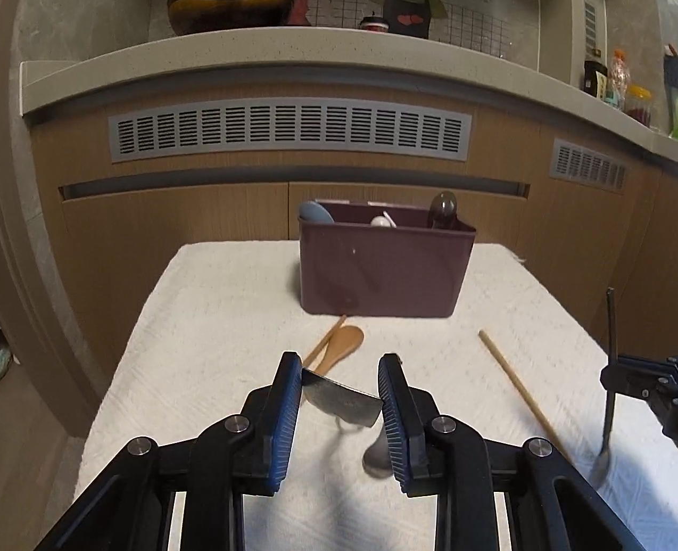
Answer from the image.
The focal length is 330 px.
Q1. depth of the spot at pixel (222, 210)
(Unit: m) A rough figure will do.
A1. 0.50

Q2. Check: the spot at pixel (530, 361) nearer than 0.5 m to camera?
A2. yes

Q3. Can you tell how far the spot at pixel (284, 248) is from the camera, in m? A rough figure will do.
A3. 0.50

Q4. Which is closer: the spot at pixel (376, 132), the spot at pixel (301, 543)?
A4. spot at pixel (301, 543)

Q5. how far away is the spot at pixel (187, 113) from the camera in this shot
(Unit: m) A rough figure will do.
A5. 0.41

Q6. How far are the spot at pixel (530, 361) and the spot at pixel (222, 210) from each other, in m? A rough figure will do.
A6. 0.48

Q7. Taking depth into account, what's the distance between the spot at pixel (376, 132) and the spot at pixel (323, 282), in m? A rough figure will do.
A7. 0.27

